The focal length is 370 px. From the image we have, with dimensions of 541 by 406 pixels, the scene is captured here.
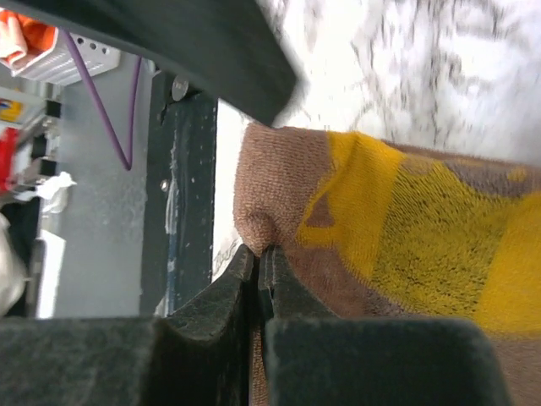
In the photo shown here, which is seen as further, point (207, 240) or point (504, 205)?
point (207, 240)

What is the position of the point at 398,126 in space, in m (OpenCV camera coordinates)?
(0.071, -0.042, 0.200)

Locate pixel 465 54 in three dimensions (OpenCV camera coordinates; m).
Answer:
(0.096, -0.073, 0.178)

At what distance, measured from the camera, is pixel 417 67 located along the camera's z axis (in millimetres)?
196

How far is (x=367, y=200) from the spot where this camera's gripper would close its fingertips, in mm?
51

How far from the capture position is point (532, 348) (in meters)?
0.136

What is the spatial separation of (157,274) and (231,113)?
0.179 metres

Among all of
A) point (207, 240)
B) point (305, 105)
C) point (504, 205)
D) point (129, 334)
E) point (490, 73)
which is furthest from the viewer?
point (207, 240)

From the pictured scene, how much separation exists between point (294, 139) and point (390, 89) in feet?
0.320

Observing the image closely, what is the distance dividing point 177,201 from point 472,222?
0.275 m

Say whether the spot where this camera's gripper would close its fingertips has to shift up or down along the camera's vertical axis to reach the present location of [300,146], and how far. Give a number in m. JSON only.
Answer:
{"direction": "up", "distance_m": 0.041}

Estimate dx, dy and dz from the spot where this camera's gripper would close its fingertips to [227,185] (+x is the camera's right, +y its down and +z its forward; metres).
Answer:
(-0.032, -0.034, 0.157)

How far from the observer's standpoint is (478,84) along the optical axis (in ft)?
0.564

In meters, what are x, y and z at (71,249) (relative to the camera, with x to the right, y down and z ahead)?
(-0.313, 0.074, 0.580)

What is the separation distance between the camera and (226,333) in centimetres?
6.1

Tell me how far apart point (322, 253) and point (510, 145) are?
0.097 meters

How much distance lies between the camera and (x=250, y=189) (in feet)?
0.448

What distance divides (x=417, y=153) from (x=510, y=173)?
4.4cm

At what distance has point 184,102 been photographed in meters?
0.371

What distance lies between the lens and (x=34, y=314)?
692 millimetres

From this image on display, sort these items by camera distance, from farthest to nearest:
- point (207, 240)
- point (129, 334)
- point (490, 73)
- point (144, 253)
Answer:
point (144, 253), point (207, 240), point (490, 73), point (129, 334)

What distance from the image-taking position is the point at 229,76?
0.211 feet

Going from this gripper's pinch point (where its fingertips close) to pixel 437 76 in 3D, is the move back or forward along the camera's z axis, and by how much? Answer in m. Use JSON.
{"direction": "forward", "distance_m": 0.038}

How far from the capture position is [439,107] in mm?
185

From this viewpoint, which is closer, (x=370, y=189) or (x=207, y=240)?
(x=370, y=189)

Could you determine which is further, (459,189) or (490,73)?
(490,73)

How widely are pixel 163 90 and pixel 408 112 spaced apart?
0.957 ft
